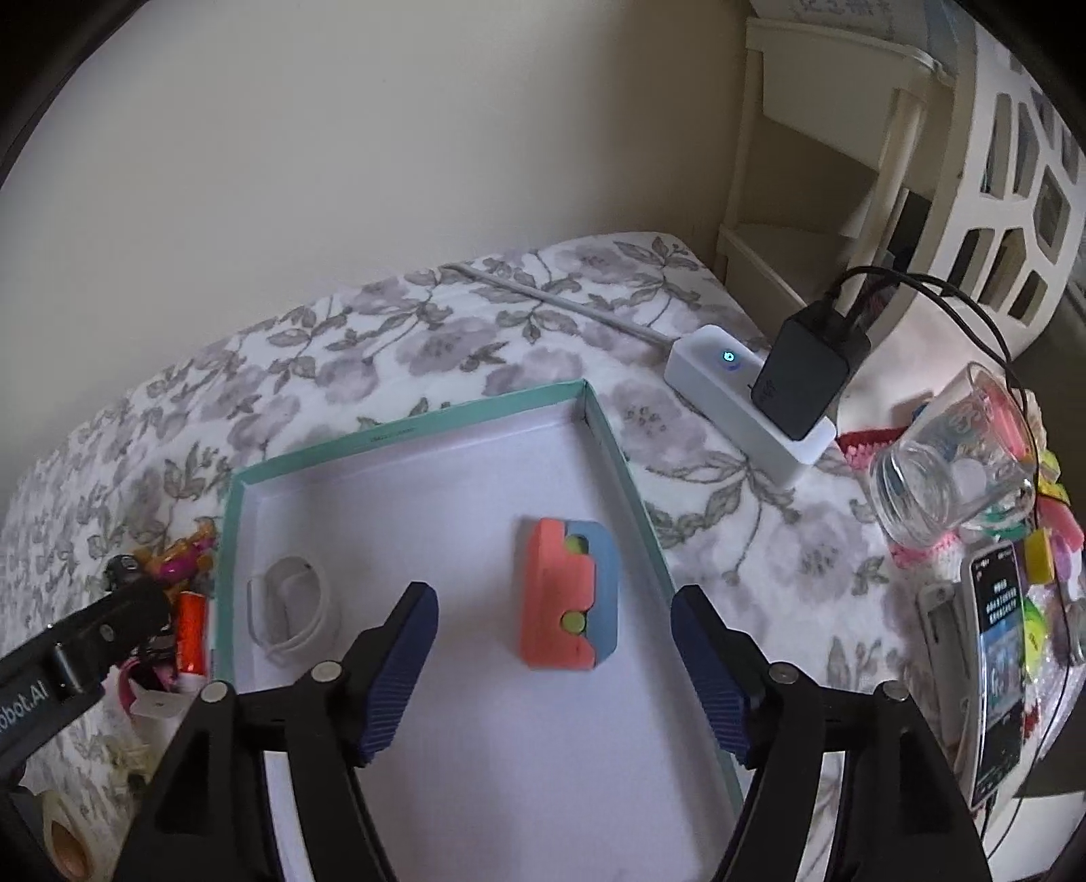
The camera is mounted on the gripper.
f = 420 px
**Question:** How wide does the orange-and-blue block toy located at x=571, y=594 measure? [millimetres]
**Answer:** 44 mm.

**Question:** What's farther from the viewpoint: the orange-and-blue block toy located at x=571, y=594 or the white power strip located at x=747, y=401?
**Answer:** The white power strip.

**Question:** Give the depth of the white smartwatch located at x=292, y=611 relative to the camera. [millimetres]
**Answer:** 194 mm.

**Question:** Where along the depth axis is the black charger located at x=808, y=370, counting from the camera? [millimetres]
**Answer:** 175 mm.

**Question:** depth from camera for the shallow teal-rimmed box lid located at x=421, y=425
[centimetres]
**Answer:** 23.0 cm.

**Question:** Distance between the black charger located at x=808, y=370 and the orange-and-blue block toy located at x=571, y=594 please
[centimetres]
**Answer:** 15.9 cm.

